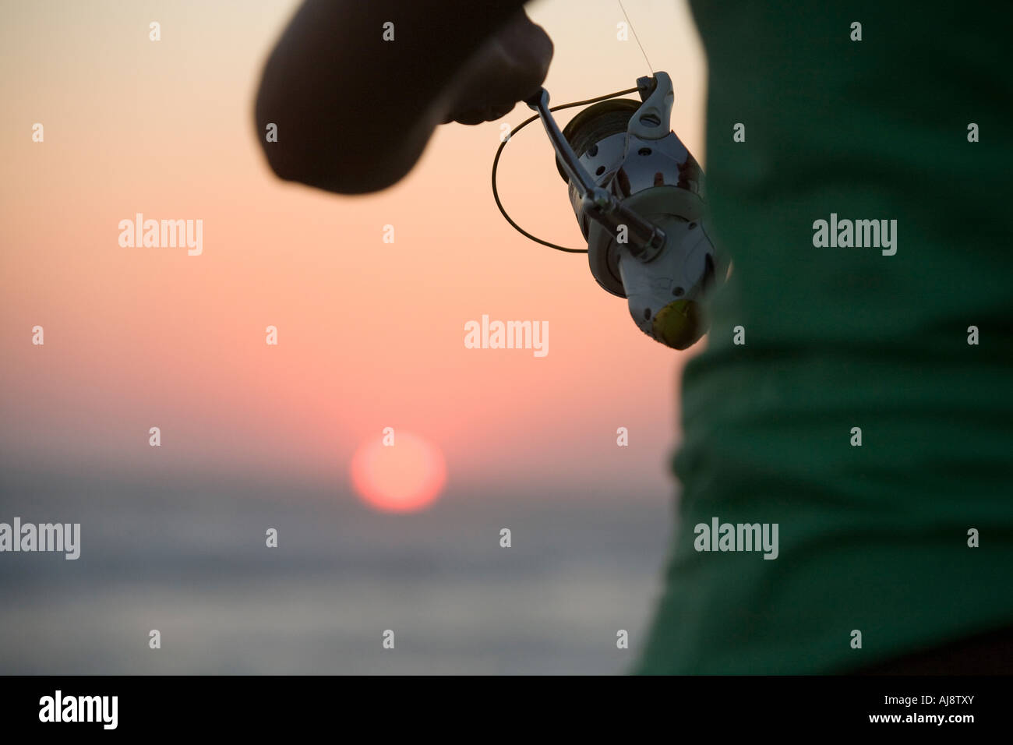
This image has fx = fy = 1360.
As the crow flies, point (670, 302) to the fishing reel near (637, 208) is 49 millimetres.
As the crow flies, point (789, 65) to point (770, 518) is 163 millimetres.
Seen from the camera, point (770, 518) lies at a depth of 471 millimetres.
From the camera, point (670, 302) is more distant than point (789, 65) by 136 millimetres.
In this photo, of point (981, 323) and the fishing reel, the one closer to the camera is point (981, 323).
